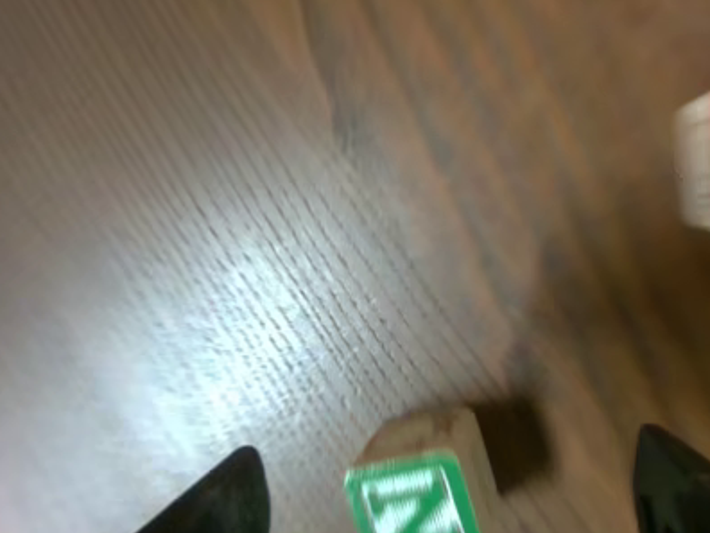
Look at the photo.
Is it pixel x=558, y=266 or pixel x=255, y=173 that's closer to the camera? pixel x=558, y=266
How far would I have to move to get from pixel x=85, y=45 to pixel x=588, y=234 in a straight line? 155 mm
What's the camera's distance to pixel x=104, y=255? 191 mm
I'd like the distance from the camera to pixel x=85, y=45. 183 mm
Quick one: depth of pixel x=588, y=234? 144 mm
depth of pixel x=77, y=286 196 mm
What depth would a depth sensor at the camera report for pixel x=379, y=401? 169 mm
